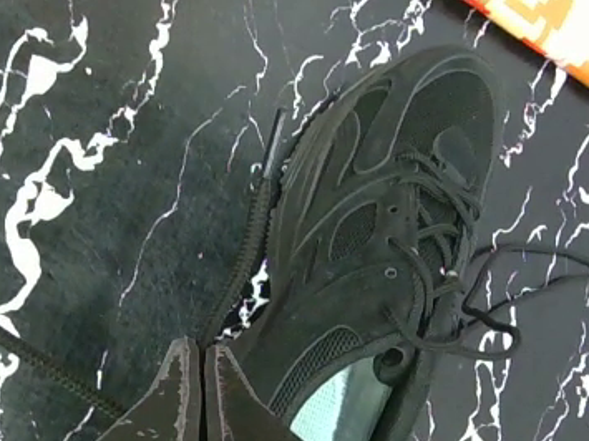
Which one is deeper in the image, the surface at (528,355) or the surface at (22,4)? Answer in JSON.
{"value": "surface at (528,355)"}

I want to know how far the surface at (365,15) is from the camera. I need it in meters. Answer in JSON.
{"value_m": 0.385}

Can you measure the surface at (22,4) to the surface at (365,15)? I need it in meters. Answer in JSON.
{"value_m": 0.188}

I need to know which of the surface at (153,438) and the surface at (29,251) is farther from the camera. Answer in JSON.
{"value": "surface at (29,251)"}

